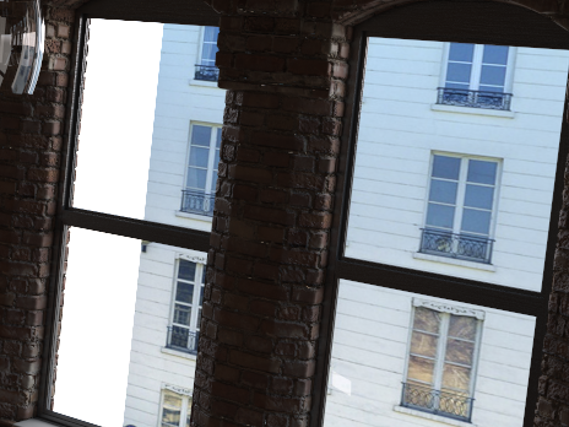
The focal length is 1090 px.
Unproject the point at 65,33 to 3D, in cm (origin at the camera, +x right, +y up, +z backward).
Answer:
(-105, 86, -510)

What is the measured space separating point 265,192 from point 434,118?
2.46 ft

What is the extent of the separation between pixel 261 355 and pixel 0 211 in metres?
1.55

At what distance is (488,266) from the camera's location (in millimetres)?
4298

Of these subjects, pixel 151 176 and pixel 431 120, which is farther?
pixel 151 176

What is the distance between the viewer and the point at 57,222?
5.24 meters

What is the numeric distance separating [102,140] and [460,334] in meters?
1.93

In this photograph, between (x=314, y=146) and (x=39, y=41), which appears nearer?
(x=39, y=41)

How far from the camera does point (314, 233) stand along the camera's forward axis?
4.49m

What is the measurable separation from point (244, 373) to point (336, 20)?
1514 millimetres

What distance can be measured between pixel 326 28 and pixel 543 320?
139 centimetres

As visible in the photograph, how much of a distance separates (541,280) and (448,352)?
1.54 ft

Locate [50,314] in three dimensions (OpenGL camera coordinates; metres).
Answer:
(-1.14, -0.49, -5.28)

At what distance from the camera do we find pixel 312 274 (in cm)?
451

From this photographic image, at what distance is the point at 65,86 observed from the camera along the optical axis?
5.17 m

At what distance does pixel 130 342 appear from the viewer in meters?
5.08

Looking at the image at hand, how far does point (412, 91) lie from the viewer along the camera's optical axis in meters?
4.41

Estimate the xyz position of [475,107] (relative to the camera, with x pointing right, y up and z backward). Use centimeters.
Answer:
(74, 42, -430)

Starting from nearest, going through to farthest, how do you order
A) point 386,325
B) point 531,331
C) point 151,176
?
point 531,331, point 386,325, point 151,176

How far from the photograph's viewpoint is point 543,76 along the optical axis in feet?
13.7

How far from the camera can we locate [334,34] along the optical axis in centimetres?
432

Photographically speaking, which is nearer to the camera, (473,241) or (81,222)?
(473,241)

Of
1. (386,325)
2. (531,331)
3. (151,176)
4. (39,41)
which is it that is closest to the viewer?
(39,41)
